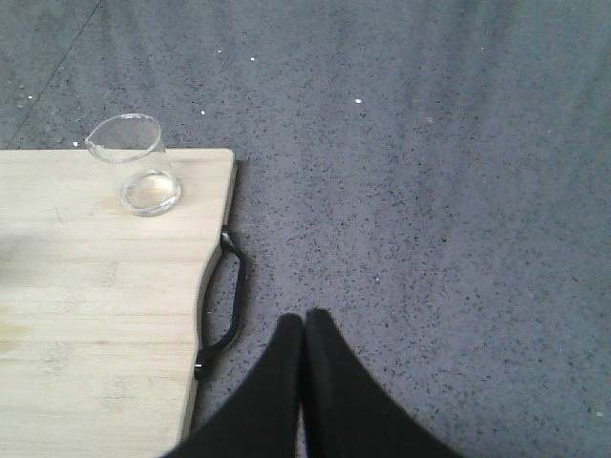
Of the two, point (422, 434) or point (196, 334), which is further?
point (196, 334)

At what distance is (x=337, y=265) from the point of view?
13.17 inches

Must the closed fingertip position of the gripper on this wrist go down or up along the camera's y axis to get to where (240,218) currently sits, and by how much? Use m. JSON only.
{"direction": "up", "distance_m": 0.033}

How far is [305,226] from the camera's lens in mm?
359

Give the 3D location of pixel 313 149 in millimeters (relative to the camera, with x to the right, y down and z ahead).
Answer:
(4, -62, 415)

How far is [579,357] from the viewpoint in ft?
0.937

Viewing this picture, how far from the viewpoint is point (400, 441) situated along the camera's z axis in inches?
2.56

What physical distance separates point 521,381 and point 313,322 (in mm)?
223

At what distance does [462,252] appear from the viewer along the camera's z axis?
338 millimetres

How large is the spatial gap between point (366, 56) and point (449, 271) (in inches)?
11.09

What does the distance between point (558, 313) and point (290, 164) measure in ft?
0.754

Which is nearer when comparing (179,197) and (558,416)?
(558,416)

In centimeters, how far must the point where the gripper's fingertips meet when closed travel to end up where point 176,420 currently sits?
17.1

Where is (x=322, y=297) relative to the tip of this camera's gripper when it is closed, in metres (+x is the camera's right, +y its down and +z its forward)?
(0.008, 0.022, 0.201)

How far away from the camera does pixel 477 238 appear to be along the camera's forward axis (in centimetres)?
34.6

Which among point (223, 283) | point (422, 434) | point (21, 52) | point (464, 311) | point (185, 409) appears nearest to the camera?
point (422, 434)

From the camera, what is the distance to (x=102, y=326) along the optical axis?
0.951 ft

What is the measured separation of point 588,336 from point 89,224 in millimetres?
346

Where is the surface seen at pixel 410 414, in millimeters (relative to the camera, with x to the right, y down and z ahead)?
(58, 111, 268)

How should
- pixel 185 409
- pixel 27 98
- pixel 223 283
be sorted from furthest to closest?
1. pixel 27 98
2. pixel 223 283
3. pixel 185 409

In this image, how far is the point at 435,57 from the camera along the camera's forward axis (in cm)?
50.3

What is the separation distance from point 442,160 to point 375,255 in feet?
0.387

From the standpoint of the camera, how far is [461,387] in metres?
0.276

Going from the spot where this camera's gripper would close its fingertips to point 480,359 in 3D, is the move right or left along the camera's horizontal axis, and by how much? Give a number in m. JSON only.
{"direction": "right", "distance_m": 0.104}

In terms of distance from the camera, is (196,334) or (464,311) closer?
(196,334)

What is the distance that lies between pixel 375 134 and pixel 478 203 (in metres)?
0.114

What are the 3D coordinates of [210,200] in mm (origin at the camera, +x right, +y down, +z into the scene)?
(-75, -14, 356)
